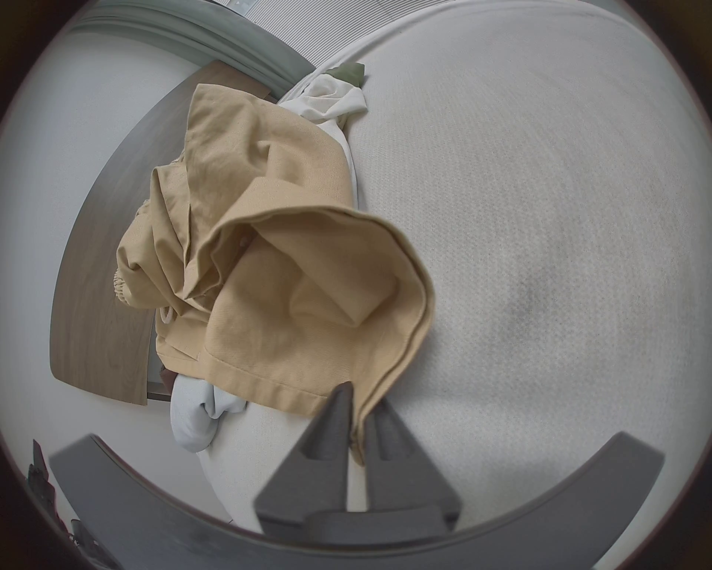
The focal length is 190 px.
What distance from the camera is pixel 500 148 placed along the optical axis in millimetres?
62

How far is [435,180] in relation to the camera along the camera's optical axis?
8.0 cm

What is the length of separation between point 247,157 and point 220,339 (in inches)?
3.89

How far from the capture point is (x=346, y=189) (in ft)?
0.313

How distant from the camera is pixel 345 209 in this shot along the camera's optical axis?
0.051 m

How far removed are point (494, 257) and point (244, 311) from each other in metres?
0.097

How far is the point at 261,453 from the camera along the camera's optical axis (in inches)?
4.13

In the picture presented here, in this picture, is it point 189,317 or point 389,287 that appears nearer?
point 389,287

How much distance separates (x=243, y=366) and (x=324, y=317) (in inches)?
1.60

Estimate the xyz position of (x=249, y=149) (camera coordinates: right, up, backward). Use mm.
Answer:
(-63, 81, -91)

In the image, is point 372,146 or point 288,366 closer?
point 288,366

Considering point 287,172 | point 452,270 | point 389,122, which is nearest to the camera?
point 452,270

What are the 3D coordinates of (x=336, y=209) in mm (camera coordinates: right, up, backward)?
(-5, 21, -50)

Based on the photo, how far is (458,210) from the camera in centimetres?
7.0

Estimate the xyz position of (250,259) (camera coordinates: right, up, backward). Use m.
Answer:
(-0.043, 0.010, -0.073)

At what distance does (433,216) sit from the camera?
0.077m

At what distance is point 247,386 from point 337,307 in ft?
0.168

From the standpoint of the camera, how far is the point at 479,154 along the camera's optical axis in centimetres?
6.8

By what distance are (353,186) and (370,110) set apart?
0.332ft

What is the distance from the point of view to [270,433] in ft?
0.343

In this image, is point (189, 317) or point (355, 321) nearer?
point (355, 321)

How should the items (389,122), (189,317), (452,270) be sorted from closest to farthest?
(452,270) → (389,122) → (189,317)

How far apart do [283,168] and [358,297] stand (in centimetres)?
7.7
